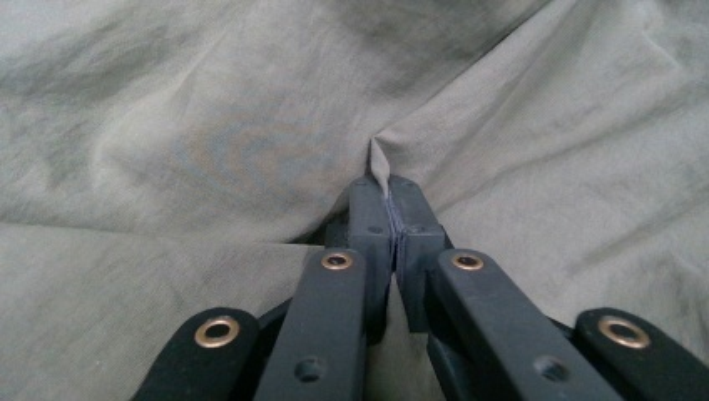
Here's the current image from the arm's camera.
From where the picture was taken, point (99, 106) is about 10.2 centimeters away.
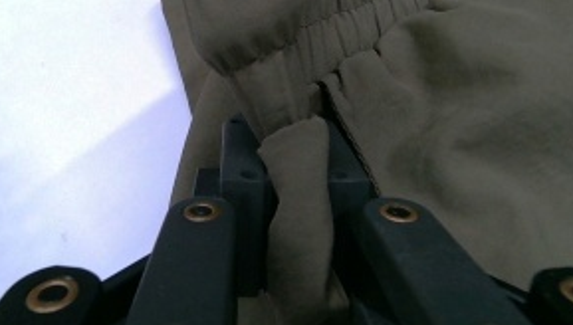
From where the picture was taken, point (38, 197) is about 17.7 centimeters away.
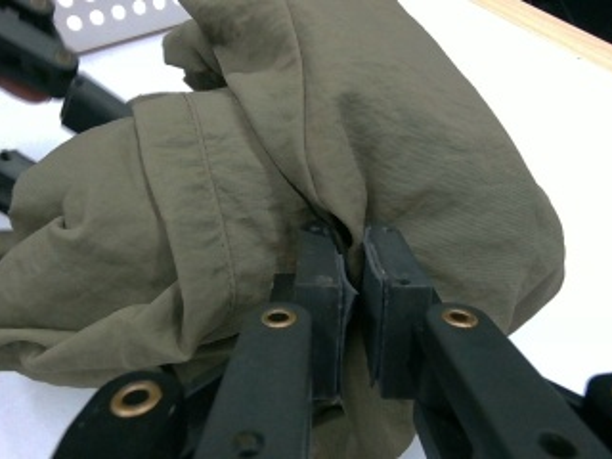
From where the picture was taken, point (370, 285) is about 8.4 centimeters away.
